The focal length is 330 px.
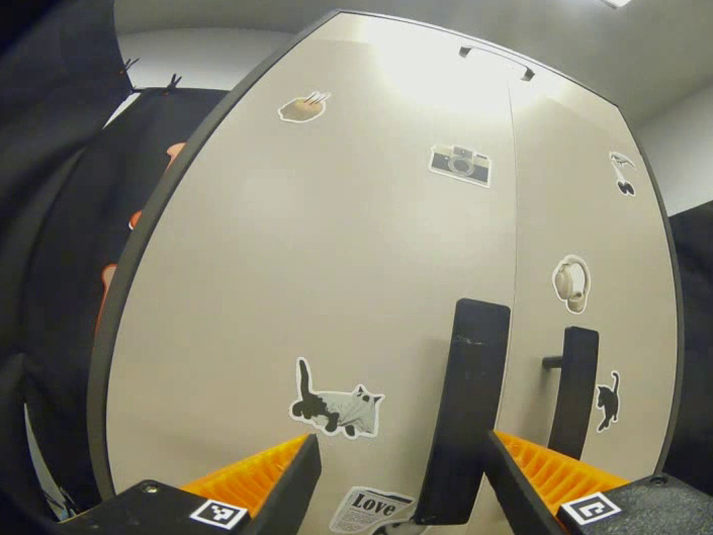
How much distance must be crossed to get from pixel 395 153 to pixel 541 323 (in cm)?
17.9

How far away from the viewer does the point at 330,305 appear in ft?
0.613

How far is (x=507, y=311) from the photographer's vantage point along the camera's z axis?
0.155 metres

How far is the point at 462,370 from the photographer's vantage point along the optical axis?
0.142 meters

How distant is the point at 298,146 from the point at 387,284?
5.33 inches

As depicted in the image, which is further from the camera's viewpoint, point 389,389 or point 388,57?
point 388,57

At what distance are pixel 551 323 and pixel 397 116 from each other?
22.6 cm

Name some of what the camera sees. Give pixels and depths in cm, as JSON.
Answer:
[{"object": "cabinet", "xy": [380, 293], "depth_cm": 19.2}, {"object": "dark upright handle", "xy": [465, 410], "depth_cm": 13.5}]

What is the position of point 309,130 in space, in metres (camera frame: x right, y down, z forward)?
(-0.039, -0.122, 0.233)

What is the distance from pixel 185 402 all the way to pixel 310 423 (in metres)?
0.077

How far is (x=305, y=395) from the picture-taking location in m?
0.167

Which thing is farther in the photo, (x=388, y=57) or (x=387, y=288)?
(x=388, y=57)

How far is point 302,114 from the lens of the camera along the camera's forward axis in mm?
240

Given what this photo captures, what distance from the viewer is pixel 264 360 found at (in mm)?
171

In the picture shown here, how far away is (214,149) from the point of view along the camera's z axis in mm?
219

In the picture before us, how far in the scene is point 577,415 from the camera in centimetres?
13.0

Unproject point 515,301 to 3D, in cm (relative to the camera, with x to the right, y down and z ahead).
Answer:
(10.7, 2.6, 20.0)
